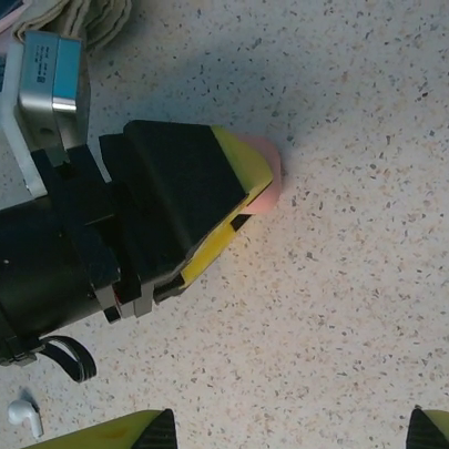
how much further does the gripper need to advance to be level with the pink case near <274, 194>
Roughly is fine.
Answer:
0.16 m
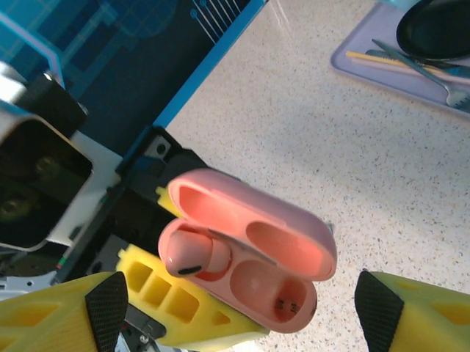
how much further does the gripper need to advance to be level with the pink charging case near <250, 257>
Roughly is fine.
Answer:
0.01 m
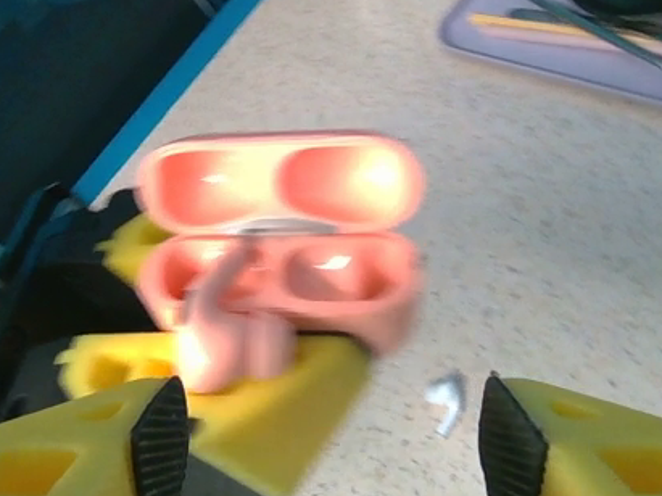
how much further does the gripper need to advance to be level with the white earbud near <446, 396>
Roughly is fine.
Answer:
0.21 m
